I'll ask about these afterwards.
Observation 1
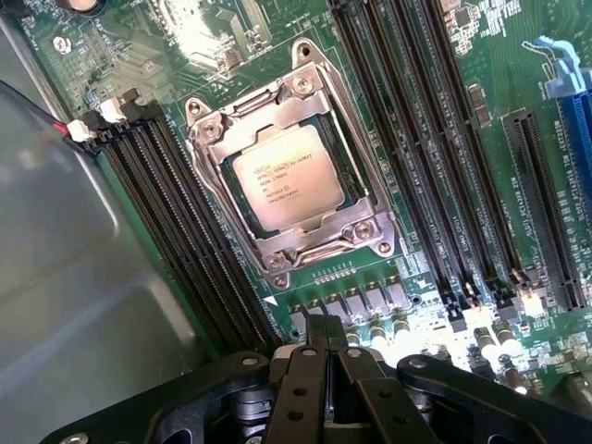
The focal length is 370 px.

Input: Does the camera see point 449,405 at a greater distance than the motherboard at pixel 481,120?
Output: No
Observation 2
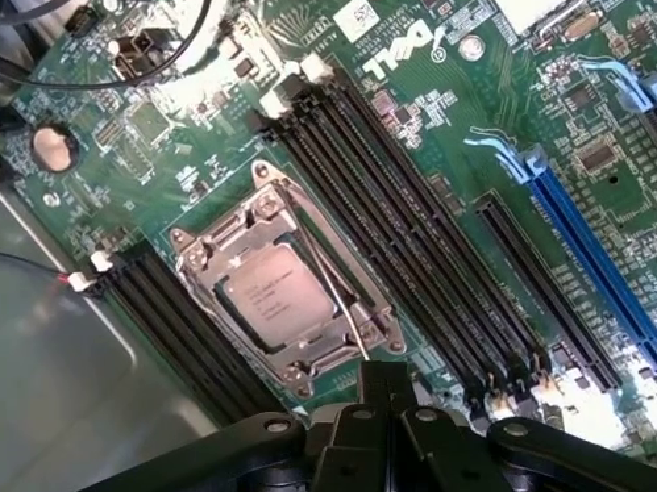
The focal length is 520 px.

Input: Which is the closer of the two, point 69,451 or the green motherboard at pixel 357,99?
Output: The green motherboard at pixel 357,99
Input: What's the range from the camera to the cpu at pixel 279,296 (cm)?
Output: 22.8 centimetres
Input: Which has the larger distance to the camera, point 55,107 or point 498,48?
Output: Point 55,107
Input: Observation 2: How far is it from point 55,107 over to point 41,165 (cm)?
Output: 2.9 centimetres
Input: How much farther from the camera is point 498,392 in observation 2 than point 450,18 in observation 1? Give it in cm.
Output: 6.8 centimetres
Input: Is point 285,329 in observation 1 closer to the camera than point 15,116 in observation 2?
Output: Yes
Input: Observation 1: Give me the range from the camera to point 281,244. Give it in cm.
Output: 17.7 centimetres
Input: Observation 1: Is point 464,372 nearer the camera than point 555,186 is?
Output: Yes
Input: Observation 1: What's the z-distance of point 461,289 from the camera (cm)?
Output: 17.0 centimetres
